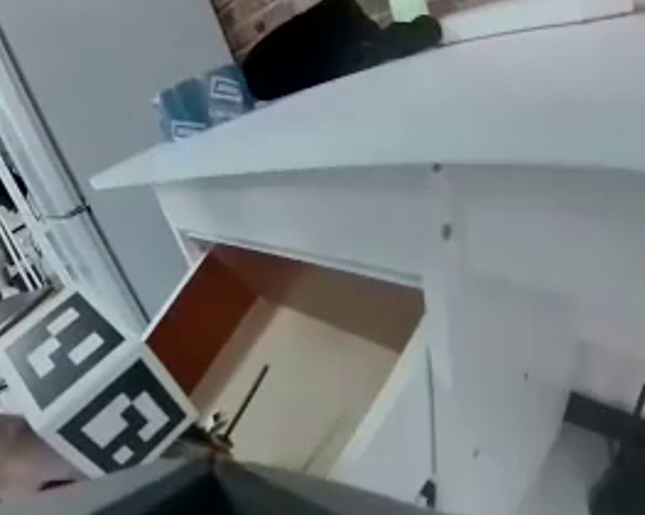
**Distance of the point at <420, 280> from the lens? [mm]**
The point at <420, 280> appears at a camera distance of 194 millimeters.

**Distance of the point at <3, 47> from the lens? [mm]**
The point at <3, 47> appears at a camera distance of 479 millimeters.

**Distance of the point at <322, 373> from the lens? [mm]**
The point at <322, 373> appears at a camera distance of 351 millimeters.

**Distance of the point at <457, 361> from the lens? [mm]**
The point at <457, 361> appears at a camera distance of 213 millimeters.

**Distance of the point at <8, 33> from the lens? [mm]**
The point at <8, 33> appears at a camera distance of 479 millimeters.

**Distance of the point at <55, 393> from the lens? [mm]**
The point at <55, 393> appears at a camera distance of 124 millimeters.

